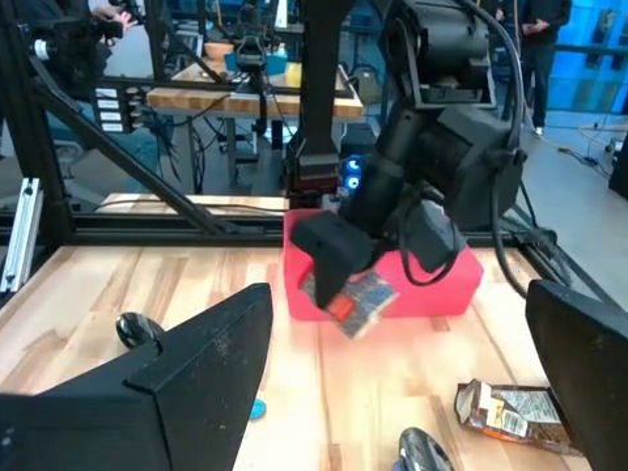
1. The pink tray at 457,284 closer than 89 centimeters to the fingertips?
yes
2. How far do I need to slide sideways to line up with the tin at 365,295? Report lengths in centimetres.
1.5 centimeters to the left
3. What distance is the tin at 365,295 from the camera at? Report lengths in centimetres.
40.7 centimeters
